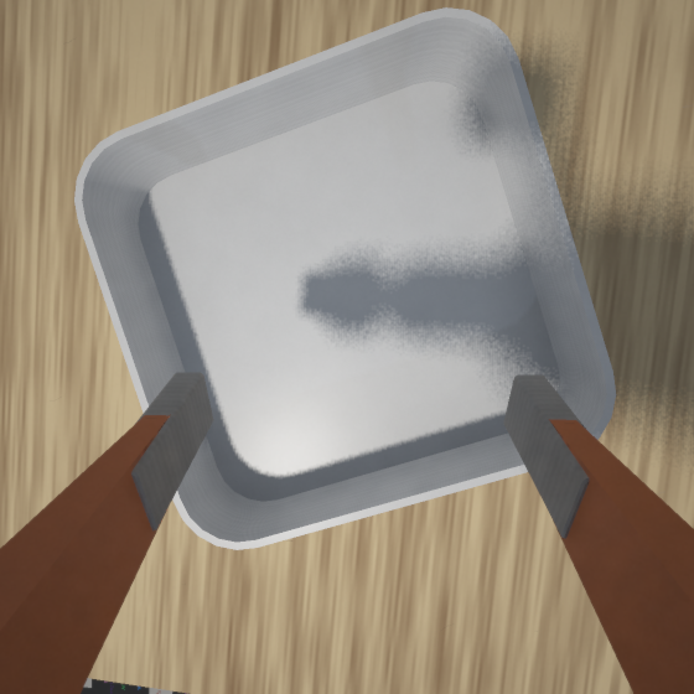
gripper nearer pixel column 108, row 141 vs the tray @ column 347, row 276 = The tray
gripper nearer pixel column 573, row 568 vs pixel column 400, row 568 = Pixel column 400, row 568
